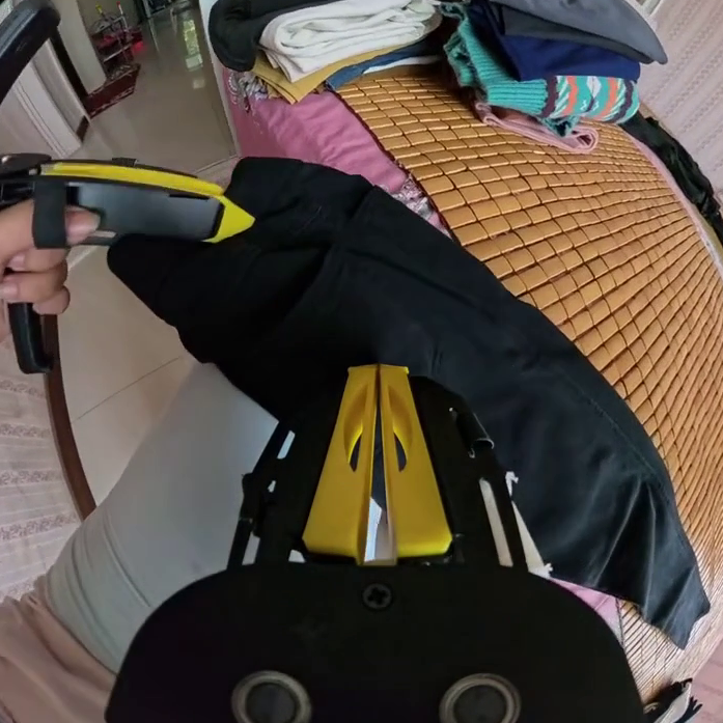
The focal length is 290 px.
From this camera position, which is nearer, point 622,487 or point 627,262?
point 622,487

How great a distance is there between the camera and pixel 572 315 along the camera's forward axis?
0.29m

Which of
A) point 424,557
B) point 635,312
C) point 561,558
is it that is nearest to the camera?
point 424,557

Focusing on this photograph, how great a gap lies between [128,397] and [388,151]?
89.8 centimetres

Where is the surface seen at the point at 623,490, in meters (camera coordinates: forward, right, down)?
(0.232, 0.305, 0.149)

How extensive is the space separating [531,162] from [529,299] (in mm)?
266

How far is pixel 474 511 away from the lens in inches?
2.40

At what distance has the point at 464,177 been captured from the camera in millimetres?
313

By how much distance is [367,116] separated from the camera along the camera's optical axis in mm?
342

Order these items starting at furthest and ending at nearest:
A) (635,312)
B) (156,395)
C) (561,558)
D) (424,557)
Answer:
(156,395), (635,312), (561,558), (424,557)

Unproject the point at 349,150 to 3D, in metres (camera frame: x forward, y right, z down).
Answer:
(0.328, -0.020, -0.278)

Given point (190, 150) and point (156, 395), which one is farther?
point (190, 150)

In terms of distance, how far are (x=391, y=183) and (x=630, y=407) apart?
16.26 inches

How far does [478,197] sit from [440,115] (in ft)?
0.65

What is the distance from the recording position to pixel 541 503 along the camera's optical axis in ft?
0.76

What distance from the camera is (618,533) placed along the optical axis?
21.3 cm

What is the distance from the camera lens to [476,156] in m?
0.33

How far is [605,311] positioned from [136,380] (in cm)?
107.3

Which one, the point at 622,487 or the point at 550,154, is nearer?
the point at 622,487

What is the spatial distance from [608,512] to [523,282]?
0.28m

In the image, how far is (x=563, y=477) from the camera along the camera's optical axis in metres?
0.23

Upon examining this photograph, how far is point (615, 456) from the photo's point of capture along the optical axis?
23.9 cm

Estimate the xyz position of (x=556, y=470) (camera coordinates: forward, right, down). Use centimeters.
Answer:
(23.5, 19.2, 10.7)
